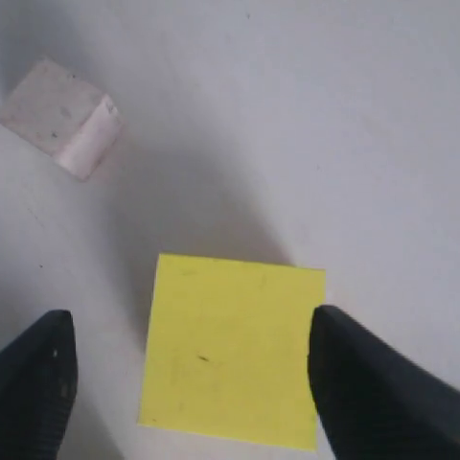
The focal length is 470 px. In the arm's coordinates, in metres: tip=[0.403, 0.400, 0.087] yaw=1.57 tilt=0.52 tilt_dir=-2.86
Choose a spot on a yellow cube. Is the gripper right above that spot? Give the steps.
Yellow cube: pixel (232, 349)
Where the gripper would land: (208, 325)
Error right in the image ≈ 0.008 m
Error up in the image ≈ -0.008 m
Image right, in the arm's axes = (cos(yaw), sin(yaw)) = (cos(1.57), sin(1.57)) = (0.001, 1.000)
Image up, in the arm's axes = (-sin(yaw), cos(yaw)) = (-1.000, 0.001)
Move = error right * image right + error up * image up = 0.008 * (0.001, 1.000) + (-0.008) * (-1.000, 0.001) = (0.008, 0.008) m
New position = tip + move = (0.403, 0.400) + (0.008, 0.008) = (0.411, 0.408) m
Distance to move = sqrt(0.008^2 + 0.008^2) = 0.011 m
Lined up (within 0.02 m)? 0.011 < 0.02, so yes
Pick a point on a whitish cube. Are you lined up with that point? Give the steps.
Whitish cube: pixel (58, 116)
Where the gripper would land: (208, 325)
Error right in the image ≈ -0.075 m
Error up in the image ≈ 0.090 m
Image right, in the arm's axes = (cos(yaw), sin(yaw)) = (cos(1.57), sin(1.57)) = (0.001, 1.000)
Image up, in the arm's axes = (-sin(yaw), cos(yaw)) = (-1.000, 0.001)
Move = error right * image right + error up * image up = -0.075 * (0.001, 1.000) + 0.090 * (-1.000, 0.001) = (-0.090, -0.075) m
New position = tip + move = (0.403, 0.400) + (-0.090, -0.075) = (0.313, 0.325) m
Distance to move = sqrt((-0.090)^2 + (-0.075)^2) = 0.117 m
Lined up (within 0.02 m)? 0.117 >= 0.02, so no
